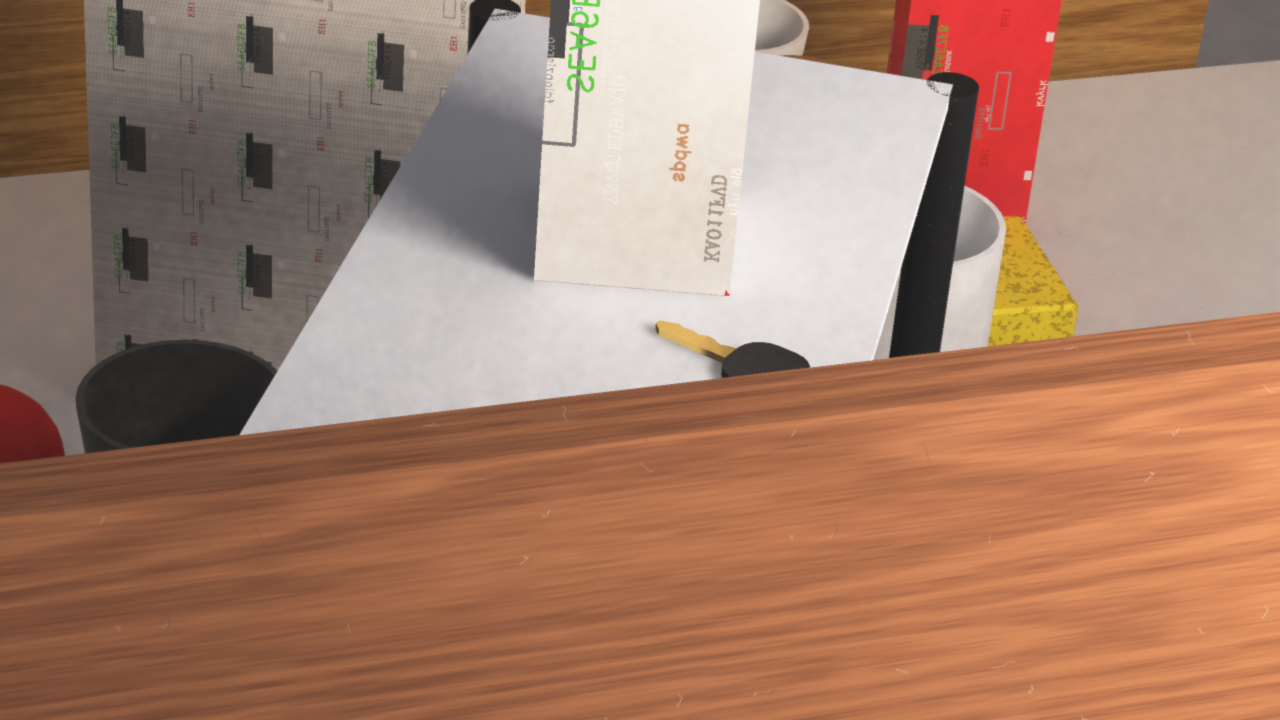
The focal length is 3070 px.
Range to the key at column 732, row 356?
a) 0.98 metres b) 0.50 metres
a) 0.98 metres
Depth reading at the point at column 1033, row 138?
a) 1.63 metres b) 2.68 metres
a) 1.63 metres
So how far away from us is the point at column 288, row 283 in this picture?
a) 2.88 metres b) 11.79 metres c) 1.42 metres d) 5.82 metres
c) 1.42 metres
